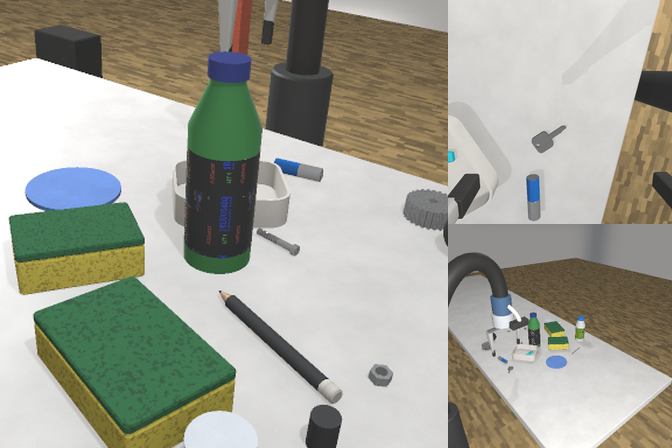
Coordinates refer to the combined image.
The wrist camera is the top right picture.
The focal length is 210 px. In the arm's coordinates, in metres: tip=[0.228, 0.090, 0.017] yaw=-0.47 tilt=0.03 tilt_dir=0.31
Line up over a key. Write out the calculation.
Key: at (546, 139)
Where the gripper would land: (557, 130)
Offset right in the image ≈ -0.012 m
Offset up in the image ≈ -0.011 m
Image right, in the arm's axes = (cos(yaw), sin(yaw)) = (cos(-0.47), sin(-0.47)) = (0.892, -0.453)
Image up, in the arm's axes = (-sin(yaw), cos(yaw)) = (0.453, 0.892)
Move = offset right × image right + offset up × image up = -0.012 × (0.892, -0.453) + (-0.011) × (0.453, 0.892) = (-0.016, -0.004) m
Target = tip + move = (0.228, 0.090) + (-0.016, -0.004) = (0.212, 0.086) m
Length of the move = √((-0.016)² + (-0.004)²) = 0.016 m
Lined up already (within 0.02 m)? 0.016 < 0.02, so yes
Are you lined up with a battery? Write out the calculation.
Battery: at (533, 197)
Where the gripper would land: (557, 130)
Offset right in the image ≈ -0.026 m
Offset up in the image ≈ -0.073 m
Image right, in the arm's axes = (cos(yaw), sin(yaw)) = (cos(-0.47), sin(-0.47)) = (0.892, -0.453)
Image up, in the arm's axes = (-sin(yaw), cos(yaw)) = (0.453, 0.892)
Move = offset right × image right + offset up × image up = -0.026 × (0.892, -0.453) + (-0.073) × (0.453, 0.892) = (-0.056, -0.053) m
Target = tip + move = (0.228, 0.090) + (-0.056, -0.053) = (0.172, 0.037) m
Length of the move = √((-0.056)² + (-0.053)²) = 0.077 m
Lined up (within 0.02 m)? 0.077 ≥ 0.02, so no
